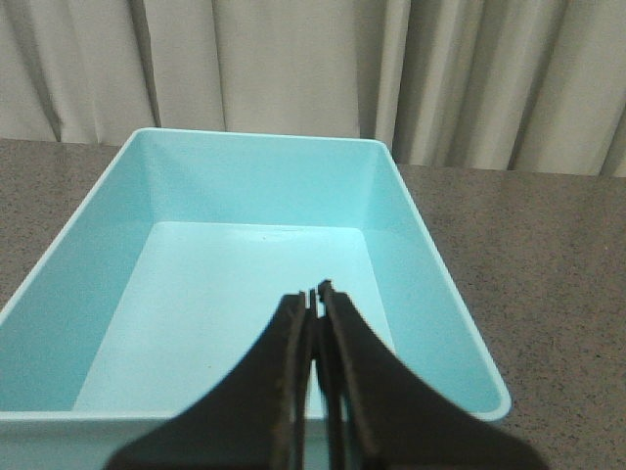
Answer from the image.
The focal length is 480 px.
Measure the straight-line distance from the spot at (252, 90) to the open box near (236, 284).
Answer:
Close to 30.6 cm.
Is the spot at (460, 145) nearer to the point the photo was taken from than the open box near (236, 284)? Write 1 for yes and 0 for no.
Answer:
0
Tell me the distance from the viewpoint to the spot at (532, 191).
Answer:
It's roughly 63.7 cm from the lens.
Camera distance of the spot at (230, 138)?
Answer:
About 46.2 cm.
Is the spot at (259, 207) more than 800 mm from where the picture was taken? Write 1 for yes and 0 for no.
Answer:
0
